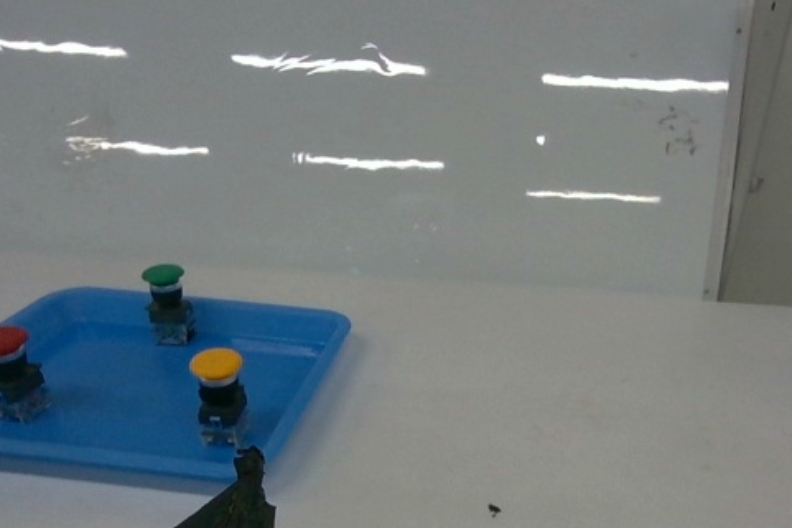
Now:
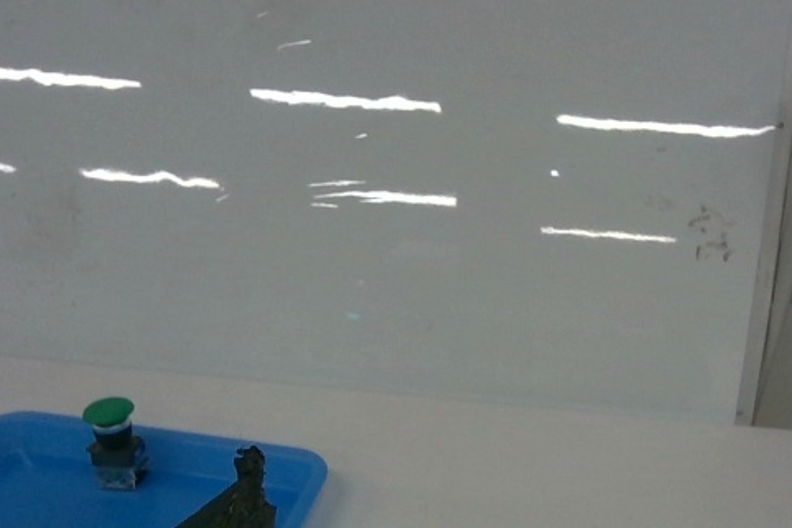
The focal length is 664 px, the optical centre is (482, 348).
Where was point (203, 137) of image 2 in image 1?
[223, 52]
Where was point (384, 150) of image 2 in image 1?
[387, 61]
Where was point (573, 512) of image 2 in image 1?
[561, 359]
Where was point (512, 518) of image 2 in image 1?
[509, 363]
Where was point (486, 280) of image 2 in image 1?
[480, 177]
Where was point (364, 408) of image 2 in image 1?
[376, 291]
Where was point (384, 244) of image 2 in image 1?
[389, 147]
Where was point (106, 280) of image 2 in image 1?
[138, 187]
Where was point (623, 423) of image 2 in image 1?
[604, 300]
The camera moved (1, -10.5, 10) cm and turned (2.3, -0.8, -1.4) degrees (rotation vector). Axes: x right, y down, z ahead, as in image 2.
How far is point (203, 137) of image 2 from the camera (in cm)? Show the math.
Same point in image 1: (223, 52)
Lens distortion: small
Without the rotation = (223, 52) rotated by (-2.3, 0.8, 1.4) degrees = (245, 79)
Disparity in y = 79 - 137 = -58 px
Pixels from centre = 79 - 348 = -269 px
Depth = (focal length * move down - pixels from centre * move ahead) / disparity = (664 * (-10.5) - (-269) * 10) / (-58) = (-6972 - (-2690)) / (-58) = -4282 / (-58) = 73.8 cm
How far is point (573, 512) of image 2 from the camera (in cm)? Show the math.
Same point in image 1: (561, 359)
Lens distortion: small
Without the rotation = (561, 359) rotated by (-2.3, 0.8, 1.4) degrees = (570, 388)
Disparity in y = 388 - 512 = -124 px
Pixels from centre = 388 - 348 = 40 px
Depth = (focal length * move down - pixels from centre * move ahead) / disparity = (664 * (-10.5) - 40 * 10) / (-124) = (-6972 - 400) / (-124) = -7372 / (-124) = 59.5 cm
